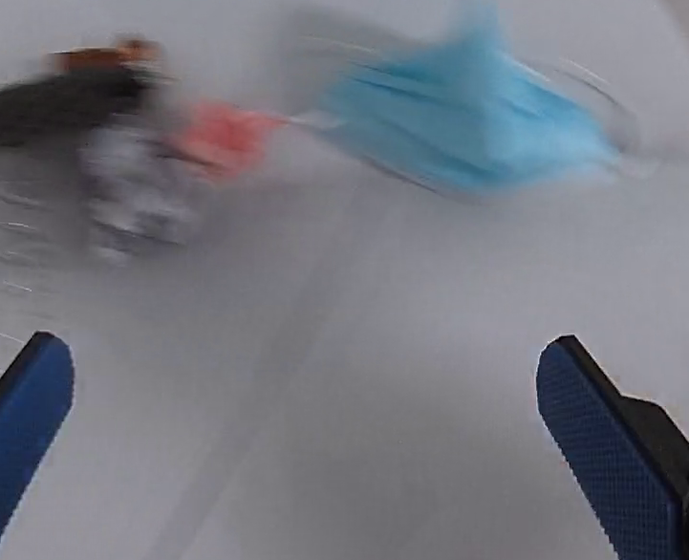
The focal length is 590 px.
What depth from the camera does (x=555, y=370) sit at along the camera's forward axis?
0.11 metres

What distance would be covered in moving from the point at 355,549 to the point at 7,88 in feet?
0.81

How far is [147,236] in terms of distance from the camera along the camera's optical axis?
28.1 centimetres

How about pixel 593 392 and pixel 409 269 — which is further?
pixel 409 269

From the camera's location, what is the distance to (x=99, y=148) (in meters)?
0.24

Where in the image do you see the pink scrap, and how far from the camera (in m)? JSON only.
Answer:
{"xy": [225, 140], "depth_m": 0.278}

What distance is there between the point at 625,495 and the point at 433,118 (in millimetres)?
220

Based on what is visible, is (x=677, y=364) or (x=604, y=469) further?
(x=677, y=364)

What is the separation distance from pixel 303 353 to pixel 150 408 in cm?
7.5

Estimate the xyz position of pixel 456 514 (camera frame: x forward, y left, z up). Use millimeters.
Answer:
(245, -50, -106)

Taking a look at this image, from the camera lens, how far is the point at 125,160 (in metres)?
0.25

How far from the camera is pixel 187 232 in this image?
283 millimetres

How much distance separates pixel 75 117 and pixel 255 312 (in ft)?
0.39

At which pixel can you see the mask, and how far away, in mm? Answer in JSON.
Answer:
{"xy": [468, 120], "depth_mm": 260}

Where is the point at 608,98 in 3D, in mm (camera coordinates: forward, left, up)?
(319, -162, 104)

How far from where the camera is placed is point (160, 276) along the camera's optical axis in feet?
0.90

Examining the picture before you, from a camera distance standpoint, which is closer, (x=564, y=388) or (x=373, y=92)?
(x=564, y=388)

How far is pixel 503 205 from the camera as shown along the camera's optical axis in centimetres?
29.3

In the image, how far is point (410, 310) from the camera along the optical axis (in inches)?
10.80

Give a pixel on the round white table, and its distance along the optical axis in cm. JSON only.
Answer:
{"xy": [411, 522], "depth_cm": 24.3}
